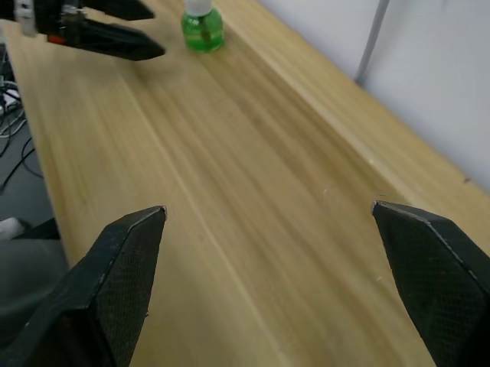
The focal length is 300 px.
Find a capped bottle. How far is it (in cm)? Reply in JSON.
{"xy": [202, 27], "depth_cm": 33.0}
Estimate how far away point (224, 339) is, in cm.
18.6
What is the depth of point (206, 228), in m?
0.225
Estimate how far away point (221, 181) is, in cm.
24.7
